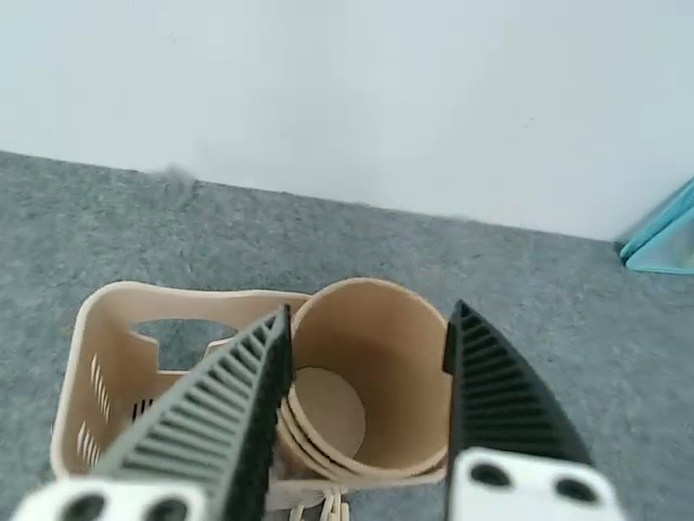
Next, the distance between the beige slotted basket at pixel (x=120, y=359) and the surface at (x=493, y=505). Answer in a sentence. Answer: The beige slotted basket at pixel (x=120, y=359) and the surface at (x=493, y=505) are 0.211 metres apart.
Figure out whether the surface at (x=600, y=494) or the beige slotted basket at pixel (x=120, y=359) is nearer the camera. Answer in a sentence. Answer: The beige slotted basket at pixel (x=120, y=359) and the surface at (x=600, y=494) differ in depth, and the closer of them is the surface at (x=600, y=494).
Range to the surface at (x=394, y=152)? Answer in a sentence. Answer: Judging by eye, the surface at (x=394, y=152) is 0.418 metres from the camera.
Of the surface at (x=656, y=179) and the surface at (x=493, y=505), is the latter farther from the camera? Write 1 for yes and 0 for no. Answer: 0
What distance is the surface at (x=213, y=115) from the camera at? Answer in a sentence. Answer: The image puts the surface at (x=213, y=115) at a depth of 0.377 metres.
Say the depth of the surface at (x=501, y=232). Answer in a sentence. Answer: Relative to the camera, the surface at (x=501, y=232) sits at a depth of 0.535 metres.
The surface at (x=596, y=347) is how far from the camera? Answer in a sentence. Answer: The camera sees the surface at (x=596, y=347) at a depth of 0.488 metres.
